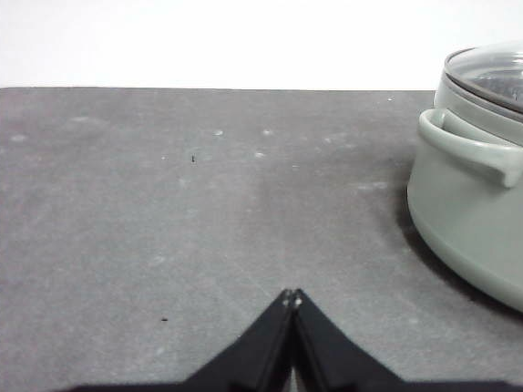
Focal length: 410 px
### Question for the scene: gripper goes 0.08 m ahead in its facing direction — is the pot seen at 504,220 still beyond it? (Y/N)
Y.

### Would lining up on the pot seen at 504,220 mean heading right? (Y/N)
Y.

